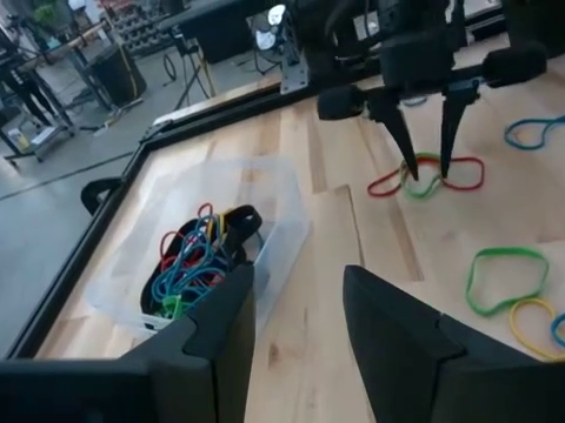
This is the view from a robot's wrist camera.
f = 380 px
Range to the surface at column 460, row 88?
Around 329 millimetres.
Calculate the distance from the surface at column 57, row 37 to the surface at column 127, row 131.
Around 1323 millimetres.
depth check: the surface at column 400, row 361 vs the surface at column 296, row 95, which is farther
The surface at column 296, row 95.
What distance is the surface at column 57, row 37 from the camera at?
Around 3897 millimetres.
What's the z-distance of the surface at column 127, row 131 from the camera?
Around 3770 millimetres.
